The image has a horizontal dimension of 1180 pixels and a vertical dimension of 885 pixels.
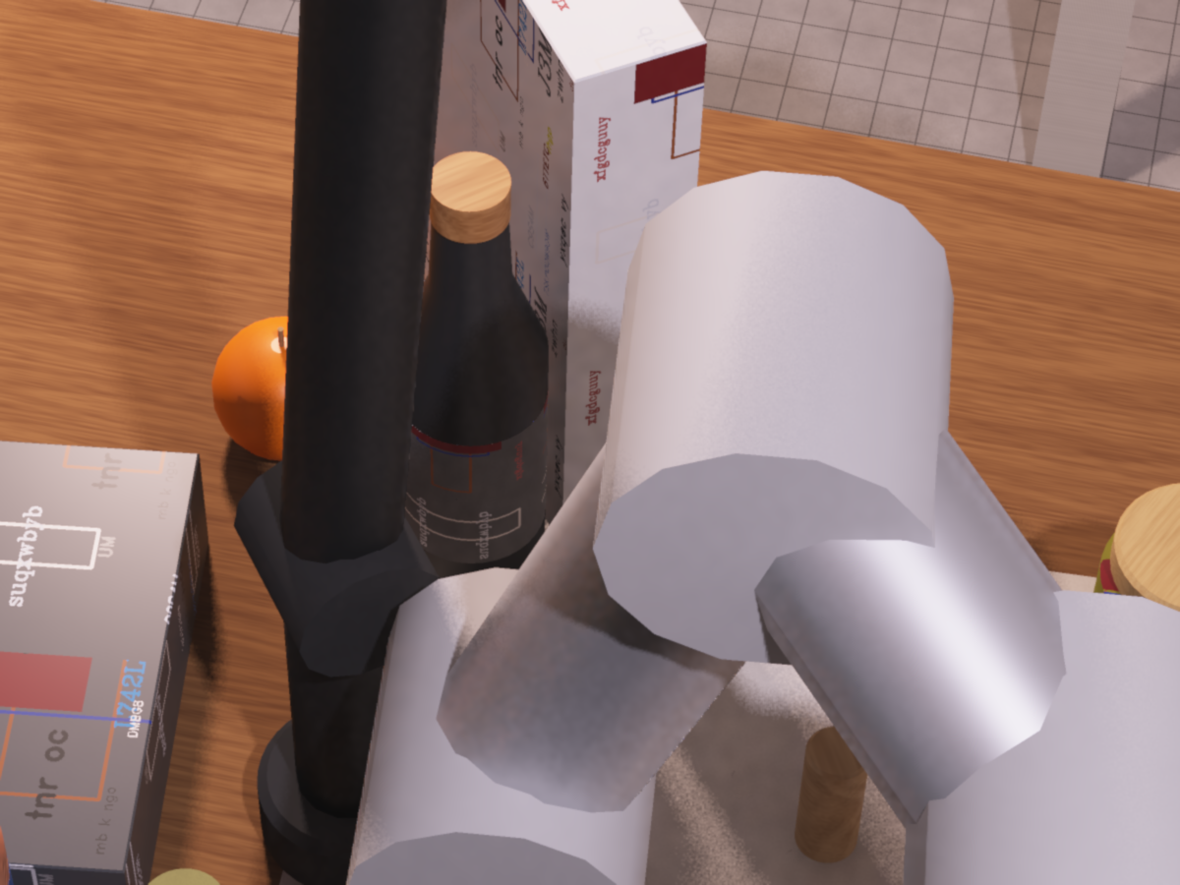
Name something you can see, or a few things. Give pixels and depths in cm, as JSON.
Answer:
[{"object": "bottle", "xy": [477, 383], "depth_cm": 126.3}]

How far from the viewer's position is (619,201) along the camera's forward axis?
1.246 meters

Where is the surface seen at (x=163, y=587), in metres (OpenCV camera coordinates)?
(-0.167, 0.057, 1.311)

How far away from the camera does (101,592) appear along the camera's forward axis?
4.293 feet

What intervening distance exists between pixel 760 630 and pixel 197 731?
43.8 centimetres

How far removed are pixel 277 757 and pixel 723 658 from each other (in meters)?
0.361

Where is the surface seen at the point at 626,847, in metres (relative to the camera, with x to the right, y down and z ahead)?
(0.012, 0.131, 1.084)

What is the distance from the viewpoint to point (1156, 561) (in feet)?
4.041

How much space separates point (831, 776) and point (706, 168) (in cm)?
38.1

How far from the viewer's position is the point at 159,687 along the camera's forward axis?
1.287m

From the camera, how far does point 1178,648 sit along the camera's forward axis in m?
0.926

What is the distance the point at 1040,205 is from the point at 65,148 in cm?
45.0

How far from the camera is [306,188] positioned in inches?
40.32

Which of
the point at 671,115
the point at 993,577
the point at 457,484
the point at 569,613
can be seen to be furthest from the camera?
the point at 457,484

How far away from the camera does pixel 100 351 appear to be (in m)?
1.464

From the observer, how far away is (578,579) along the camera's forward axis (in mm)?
1000

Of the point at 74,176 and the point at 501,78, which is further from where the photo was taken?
the point at 74,176

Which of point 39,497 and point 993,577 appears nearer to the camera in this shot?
point 993,577
